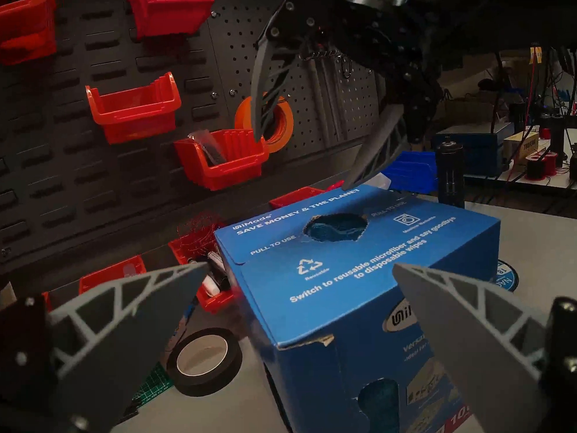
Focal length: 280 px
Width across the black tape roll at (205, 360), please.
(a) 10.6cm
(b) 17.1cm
(a)
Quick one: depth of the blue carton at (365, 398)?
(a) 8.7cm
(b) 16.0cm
(b)
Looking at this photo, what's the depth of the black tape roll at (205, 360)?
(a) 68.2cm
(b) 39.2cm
(b)
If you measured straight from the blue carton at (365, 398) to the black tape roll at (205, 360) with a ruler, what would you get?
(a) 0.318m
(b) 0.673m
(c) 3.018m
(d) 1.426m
(a)
